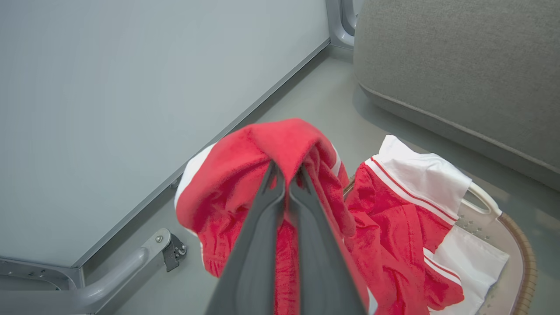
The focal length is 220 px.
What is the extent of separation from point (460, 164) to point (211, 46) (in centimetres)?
59.2

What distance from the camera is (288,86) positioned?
2.417 ft

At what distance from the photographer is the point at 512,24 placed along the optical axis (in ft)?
0.780

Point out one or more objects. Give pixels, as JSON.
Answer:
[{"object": "basket", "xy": [522, 258]}]

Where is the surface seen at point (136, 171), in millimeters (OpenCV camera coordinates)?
(-329, 52, 477)

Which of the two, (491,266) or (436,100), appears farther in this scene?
(436,100)

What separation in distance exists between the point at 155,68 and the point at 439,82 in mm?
509

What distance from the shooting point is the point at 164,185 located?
545 millimetres

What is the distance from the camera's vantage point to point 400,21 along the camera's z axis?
0.332 m

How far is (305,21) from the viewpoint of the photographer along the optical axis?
1.984ft

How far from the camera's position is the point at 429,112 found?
400 millimetres

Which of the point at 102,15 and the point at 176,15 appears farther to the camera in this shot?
the point at 176,15

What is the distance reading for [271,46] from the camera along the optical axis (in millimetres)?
568

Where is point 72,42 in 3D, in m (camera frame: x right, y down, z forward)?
(-0.319, -0.163, 0.307)

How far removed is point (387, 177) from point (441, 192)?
7.6 centimetres

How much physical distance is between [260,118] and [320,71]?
0.267m

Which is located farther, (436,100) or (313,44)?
(313,44)

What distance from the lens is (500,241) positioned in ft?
0.874
